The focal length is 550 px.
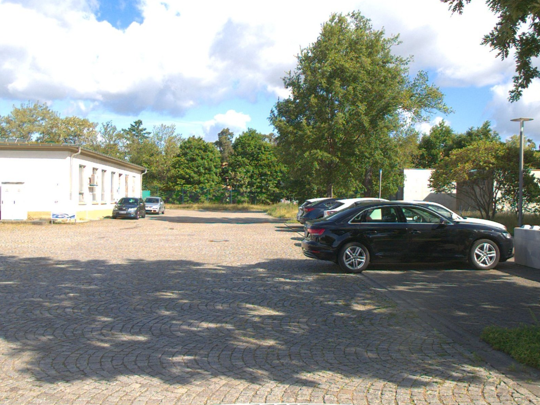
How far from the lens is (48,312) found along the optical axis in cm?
803

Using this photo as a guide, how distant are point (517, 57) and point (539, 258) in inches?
246

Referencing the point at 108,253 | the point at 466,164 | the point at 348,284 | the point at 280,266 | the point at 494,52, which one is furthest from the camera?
the point at 466,164

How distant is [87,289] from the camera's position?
10417 mm

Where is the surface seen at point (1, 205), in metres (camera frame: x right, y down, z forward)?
(-15.13, 0.15, 30.90)

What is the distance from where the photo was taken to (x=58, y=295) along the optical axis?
9698mm

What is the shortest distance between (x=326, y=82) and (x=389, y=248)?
1985cm

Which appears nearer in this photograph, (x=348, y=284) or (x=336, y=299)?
(x=336, y=299)

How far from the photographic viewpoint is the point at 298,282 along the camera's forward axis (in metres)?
10.9

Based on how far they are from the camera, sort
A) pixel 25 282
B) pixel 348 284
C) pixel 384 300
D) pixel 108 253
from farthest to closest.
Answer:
1. pixel 108 253
2. pixel 25 282
3. pixel 348 284
4. pixel 384 300

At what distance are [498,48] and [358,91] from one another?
77.7ft

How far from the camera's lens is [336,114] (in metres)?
30.9

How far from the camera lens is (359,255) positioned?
11743mm

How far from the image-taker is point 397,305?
8484 millimetres

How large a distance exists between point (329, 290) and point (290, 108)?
23367mm

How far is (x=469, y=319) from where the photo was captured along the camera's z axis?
7262 mm

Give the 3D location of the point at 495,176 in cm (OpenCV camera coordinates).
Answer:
(988, -109, 2437)

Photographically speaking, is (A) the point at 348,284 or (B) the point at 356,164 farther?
(B) the point at 356,164

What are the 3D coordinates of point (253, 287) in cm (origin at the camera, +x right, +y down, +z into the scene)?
(-31, 150, 1028)

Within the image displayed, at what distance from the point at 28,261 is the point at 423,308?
11812 millimetres

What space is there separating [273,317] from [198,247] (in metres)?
11.5

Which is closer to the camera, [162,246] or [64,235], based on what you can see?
[162,246]

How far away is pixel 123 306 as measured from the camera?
8539 millimetres
